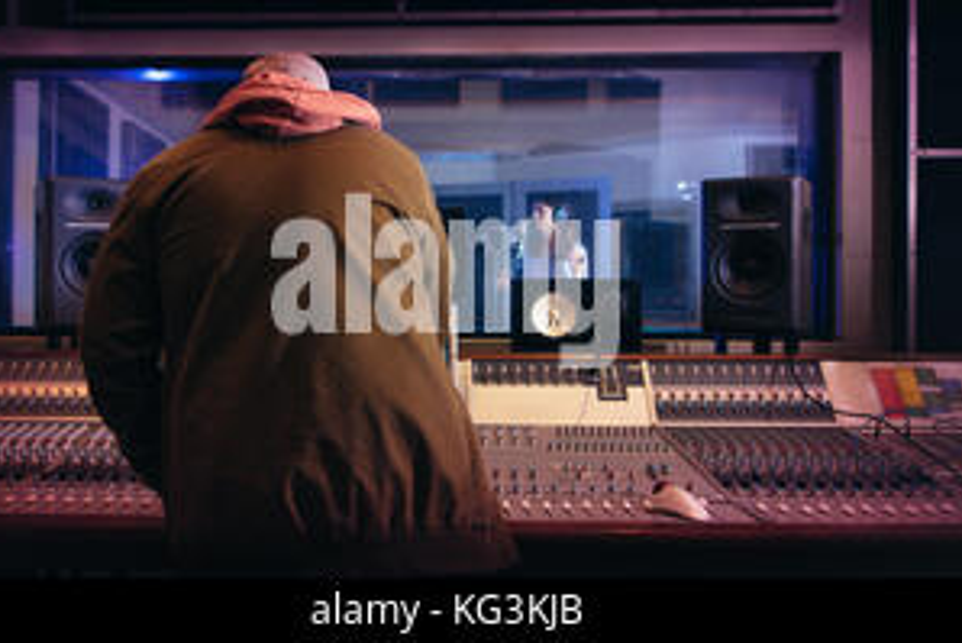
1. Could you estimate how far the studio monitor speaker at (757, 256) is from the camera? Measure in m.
Approx. 1.816 m.
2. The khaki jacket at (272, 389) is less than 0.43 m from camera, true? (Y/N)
N.
